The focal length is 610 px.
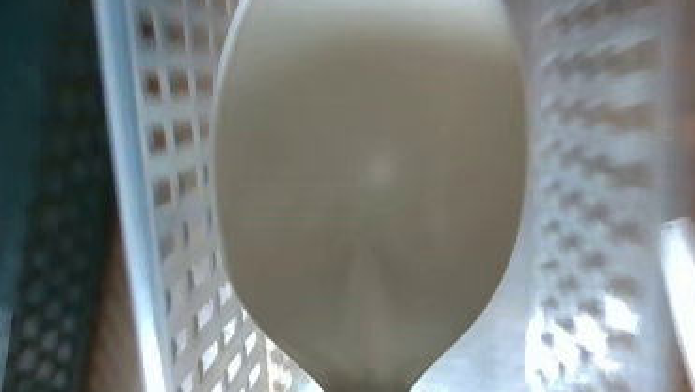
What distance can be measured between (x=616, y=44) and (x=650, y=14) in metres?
0.01

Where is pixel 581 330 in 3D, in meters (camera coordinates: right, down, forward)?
(0.091, 0.052, 0.234)

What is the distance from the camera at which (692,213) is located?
0.22 metres

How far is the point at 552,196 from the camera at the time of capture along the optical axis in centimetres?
22.6

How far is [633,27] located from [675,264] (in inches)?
3.47

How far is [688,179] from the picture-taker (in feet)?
0.72

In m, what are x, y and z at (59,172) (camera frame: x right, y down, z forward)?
(-0.099, -0.008, 0.211)

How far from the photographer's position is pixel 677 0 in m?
0.21

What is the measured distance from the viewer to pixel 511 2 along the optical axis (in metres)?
0.22

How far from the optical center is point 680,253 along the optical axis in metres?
0.22

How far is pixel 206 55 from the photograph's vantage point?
0.22 meters

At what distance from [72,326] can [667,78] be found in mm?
240

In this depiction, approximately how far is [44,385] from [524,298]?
7.30 inches

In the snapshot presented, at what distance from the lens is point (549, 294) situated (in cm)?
23.2

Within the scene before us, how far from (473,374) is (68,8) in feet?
0.68

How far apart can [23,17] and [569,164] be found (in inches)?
8.30

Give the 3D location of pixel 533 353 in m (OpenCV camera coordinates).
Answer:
(0.074, 0.062, 0.237)

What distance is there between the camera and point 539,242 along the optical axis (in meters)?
0.23
